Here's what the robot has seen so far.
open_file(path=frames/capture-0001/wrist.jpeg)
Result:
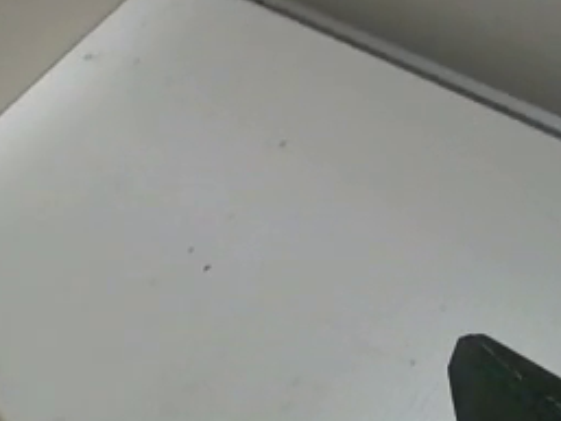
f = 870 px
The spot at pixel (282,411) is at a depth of 47cm.
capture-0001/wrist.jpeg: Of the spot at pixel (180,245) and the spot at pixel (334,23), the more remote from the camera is the spot at pixel (334,23).
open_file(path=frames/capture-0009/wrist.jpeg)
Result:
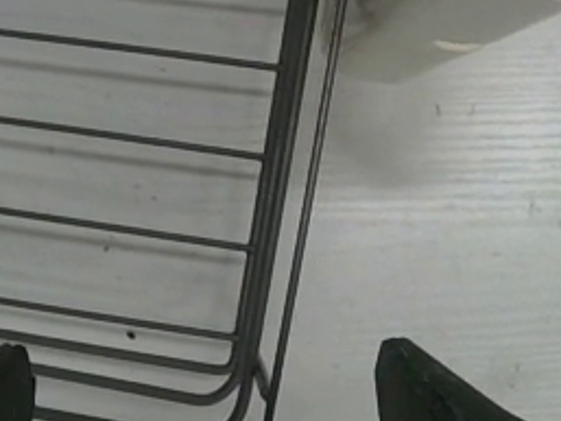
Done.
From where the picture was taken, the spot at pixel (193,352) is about 30cm away.
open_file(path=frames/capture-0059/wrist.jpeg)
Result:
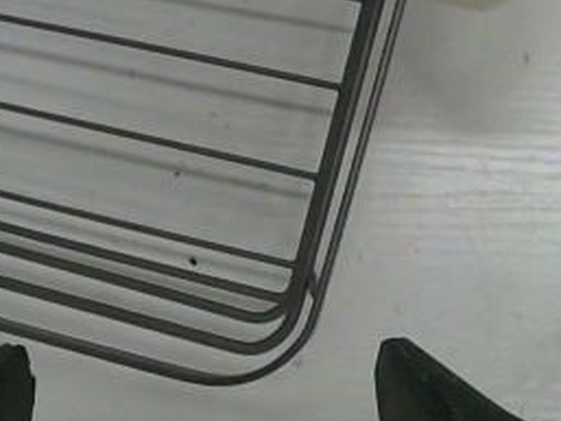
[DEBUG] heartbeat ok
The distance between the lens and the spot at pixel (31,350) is 31cm.
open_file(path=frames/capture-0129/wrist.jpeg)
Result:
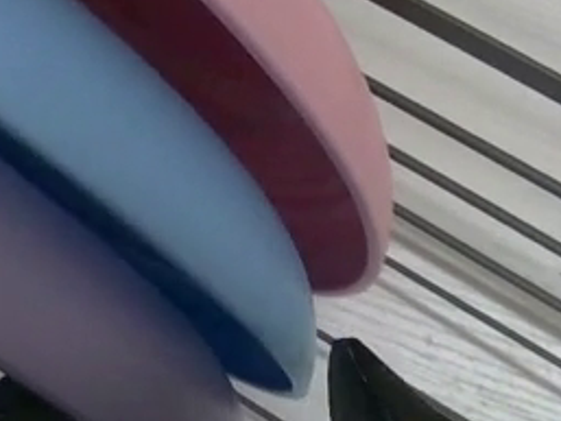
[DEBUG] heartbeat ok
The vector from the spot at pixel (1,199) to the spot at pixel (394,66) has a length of 22cm.
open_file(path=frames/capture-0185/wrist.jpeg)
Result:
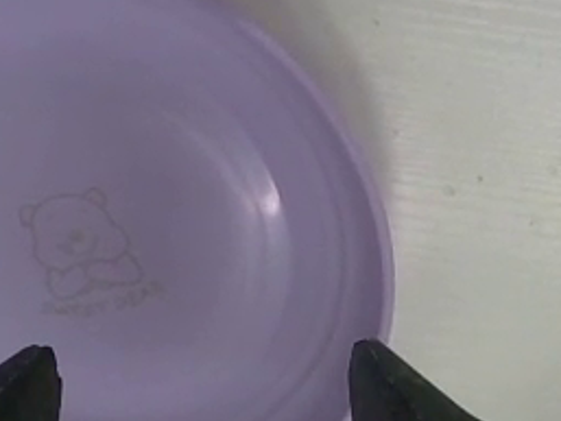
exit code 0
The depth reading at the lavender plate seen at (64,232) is 27cm.
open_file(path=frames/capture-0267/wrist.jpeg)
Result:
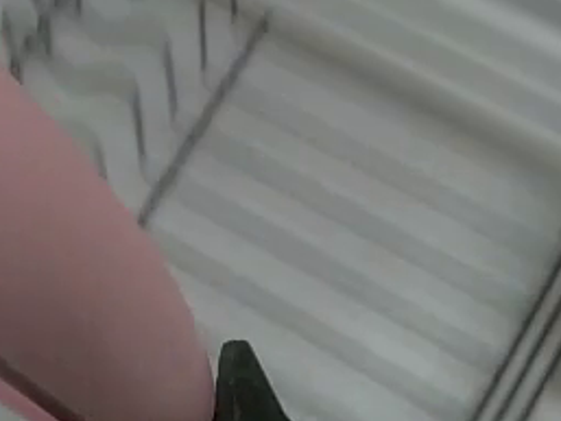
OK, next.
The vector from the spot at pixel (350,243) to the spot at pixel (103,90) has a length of 16cm.
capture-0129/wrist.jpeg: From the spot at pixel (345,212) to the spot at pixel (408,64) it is 15cm.
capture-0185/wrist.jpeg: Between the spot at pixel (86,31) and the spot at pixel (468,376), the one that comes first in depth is the spot at pixel (86,31).
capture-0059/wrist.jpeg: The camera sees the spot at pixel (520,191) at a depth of 29cm.
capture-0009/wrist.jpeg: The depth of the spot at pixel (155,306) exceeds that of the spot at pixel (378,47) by 9cm.
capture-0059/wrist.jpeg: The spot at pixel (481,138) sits 29cm from the camera.
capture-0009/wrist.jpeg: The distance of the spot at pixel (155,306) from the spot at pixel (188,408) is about 4cm.
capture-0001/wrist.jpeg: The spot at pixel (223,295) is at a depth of 52cm.
